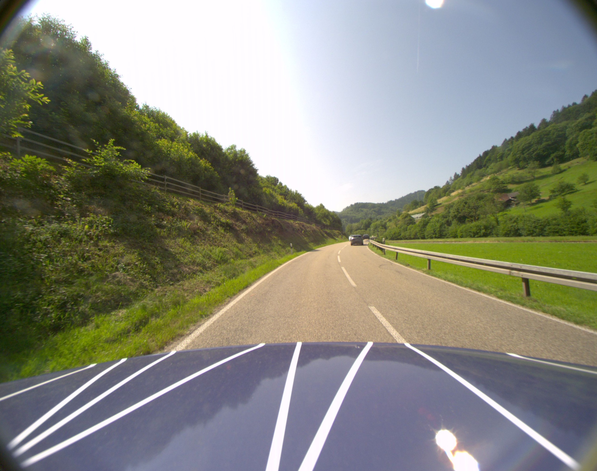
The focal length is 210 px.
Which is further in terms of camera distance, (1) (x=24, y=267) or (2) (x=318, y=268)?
(2) (x=318, y=268)

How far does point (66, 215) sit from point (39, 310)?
326 cm

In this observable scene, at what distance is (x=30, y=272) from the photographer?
3814 mm

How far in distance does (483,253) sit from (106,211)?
44431 mm

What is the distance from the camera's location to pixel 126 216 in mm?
7191

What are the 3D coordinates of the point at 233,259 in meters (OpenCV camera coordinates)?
(-3.21, 1.04, 10.11)

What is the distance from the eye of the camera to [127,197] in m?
8.23

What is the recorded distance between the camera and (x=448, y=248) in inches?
1792

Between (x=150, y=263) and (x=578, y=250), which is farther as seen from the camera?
(x=578, y=250)

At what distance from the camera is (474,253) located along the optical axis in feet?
114

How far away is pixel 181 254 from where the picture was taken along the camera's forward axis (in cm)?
751

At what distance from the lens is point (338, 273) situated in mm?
9406

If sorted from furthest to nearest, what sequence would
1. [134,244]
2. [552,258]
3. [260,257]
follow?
[552,258]
[260,257]
[134,244]

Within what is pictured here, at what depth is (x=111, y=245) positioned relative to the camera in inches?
221

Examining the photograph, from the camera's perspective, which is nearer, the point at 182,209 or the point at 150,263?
the point at 150,263

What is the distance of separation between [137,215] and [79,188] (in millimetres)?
1723

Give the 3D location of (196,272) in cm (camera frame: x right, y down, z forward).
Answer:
(-355, 117, 718)

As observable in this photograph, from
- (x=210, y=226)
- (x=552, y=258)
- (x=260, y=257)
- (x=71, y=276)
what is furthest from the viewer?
(x=552, y=258)

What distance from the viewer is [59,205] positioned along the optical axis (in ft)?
18.8

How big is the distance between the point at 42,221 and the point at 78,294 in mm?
2861

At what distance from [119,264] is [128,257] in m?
0.48

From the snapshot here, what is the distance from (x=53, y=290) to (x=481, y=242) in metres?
72.4

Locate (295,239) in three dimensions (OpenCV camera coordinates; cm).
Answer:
(-45, 16, 2463)
